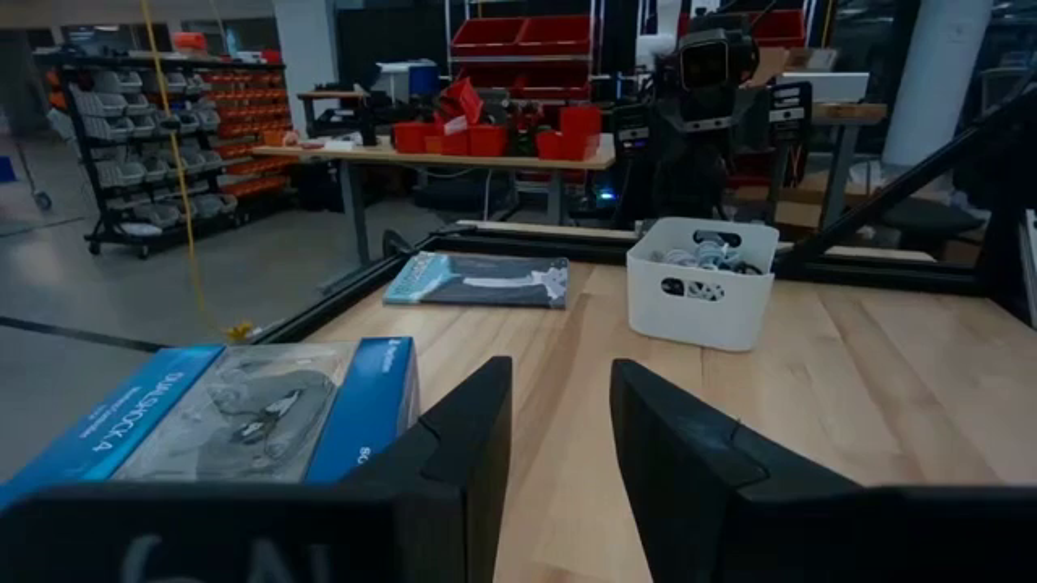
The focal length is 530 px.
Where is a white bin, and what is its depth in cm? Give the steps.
Position in the image: (718, 323)
Endpoints: (628, 272), (769, 291)
Span in the image = √((769 - 628)² + (291 - 272)²) = 142 px
True span ≈ 12.8 cm
Depth = focal length · true span / span in the image = 530 · 12.8 / 142 = 47.8 cm
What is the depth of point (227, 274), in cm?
317.8
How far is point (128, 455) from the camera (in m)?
0.270
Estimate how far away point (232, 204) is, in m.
4.147
